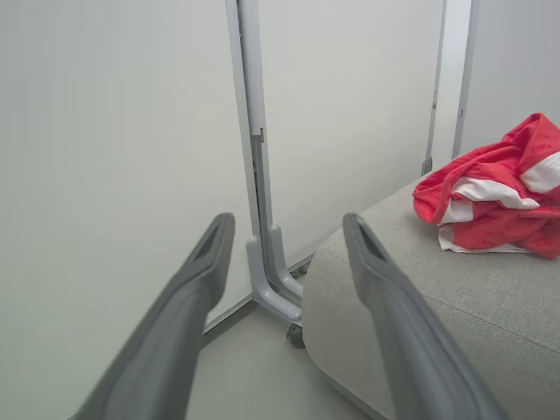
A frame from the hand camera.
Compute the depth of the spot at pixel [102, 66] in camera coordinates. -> about 428 mm
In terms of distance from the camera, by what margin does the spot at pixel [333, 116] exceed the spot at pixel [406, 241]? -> about 412 mm
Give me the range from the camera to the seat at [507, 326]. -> about 291 mm
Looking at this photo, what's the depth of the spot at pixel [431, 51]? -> about 1199 mm
